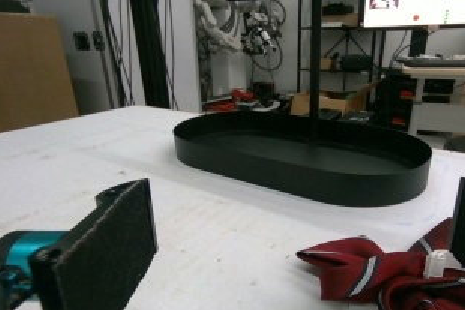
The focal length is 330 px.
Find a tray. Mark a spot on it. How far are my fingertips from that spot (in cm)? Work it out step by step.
Where the fingertips would meet: at (292, 198), depth ≈ 11.2 cm
Tray: at (356, 165), depth ≈ 35.4 cm
Ahead = object depth - fingertip depth = 35.4 - 11.2 = 24.2 cm
Right of the fingertips ≈ 8.8 cm
Down from the fingertips ≈ -2.1 cm
Distance = √(ahead² + right² + down²) = √(24.2² + 8.8² + (-2.1)²) = 25.8 cm
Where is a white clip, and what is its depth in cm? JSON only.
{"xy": [440, 258], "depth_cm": 17.0}
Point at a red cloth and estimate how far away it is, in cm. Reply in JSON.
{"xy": [440, 309], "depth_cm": 15.1}
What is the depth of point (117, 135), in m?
0.48
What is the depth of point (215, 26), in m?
2.73
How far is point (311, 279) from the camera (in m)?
0.19
